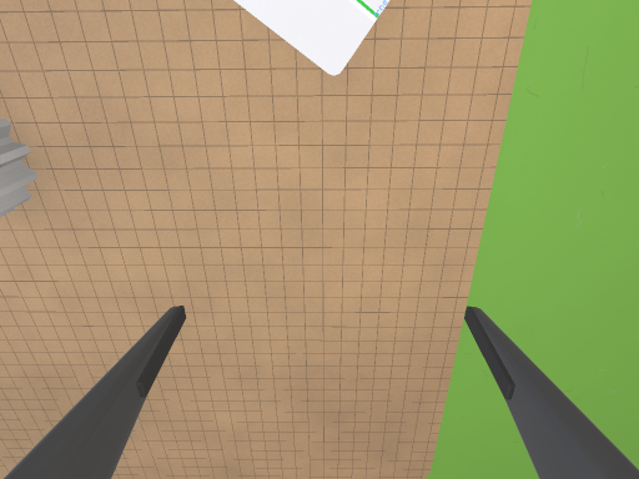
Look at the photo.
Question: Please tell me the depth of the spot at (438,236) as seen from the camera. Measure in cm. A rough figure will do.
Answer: around 15 cm

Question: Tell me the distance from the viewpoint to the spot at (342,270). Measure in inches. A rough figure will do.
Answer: around 6 in

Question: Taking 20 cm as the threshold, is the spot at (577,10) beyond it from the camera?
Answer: no

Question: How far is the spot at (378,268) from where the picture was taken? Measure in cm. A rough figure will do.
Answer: around 16 cm

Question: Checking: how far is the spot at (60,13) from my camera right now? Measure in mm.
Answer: around 117 mm

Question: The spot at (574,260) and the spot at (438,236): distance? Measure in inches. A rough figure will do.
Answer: around 2 in

